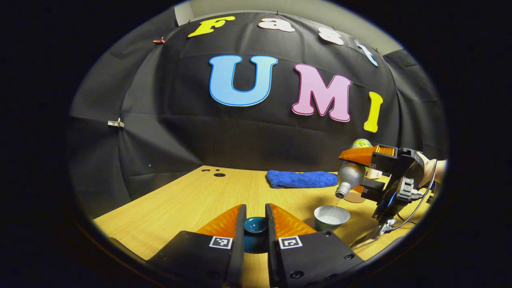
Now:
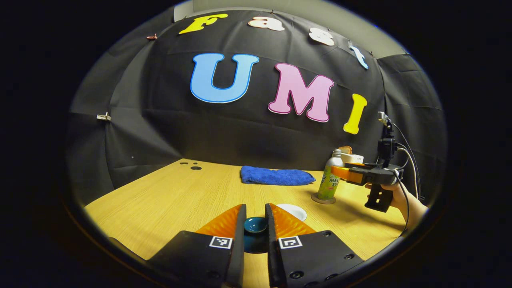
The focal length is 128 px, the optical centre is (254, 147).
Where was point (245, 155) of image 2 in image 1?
[270, 160]
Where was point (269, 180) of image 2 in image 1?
[298, 183]
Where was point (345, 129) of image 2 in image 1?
[365, 127]
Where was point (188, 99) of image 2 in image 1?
[208, 103]
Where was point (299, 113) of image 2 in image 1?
[322, 113]
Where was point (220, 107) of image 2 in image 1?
[242, 110]
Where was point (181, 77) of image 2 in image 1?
[198, 80]
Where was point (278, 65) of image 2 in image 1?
[297, 66]
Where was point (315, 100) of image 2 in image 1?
[335, 100]
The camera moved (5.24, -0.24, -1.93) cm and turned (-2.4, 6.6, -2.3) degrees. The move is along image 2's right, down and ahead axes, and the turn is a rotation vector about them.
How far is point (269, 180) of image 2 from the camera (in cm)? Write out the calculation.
Match in image 1: (298, 183)
Lens distortion: too large to triangulate
Estimated depth: about 49.7 cm
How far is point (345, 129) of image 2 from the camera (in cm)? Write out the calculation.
Match in image 1: (365, 127)
Lens distortion: too large to triangulate
Estimated depth: about 64.3 cm
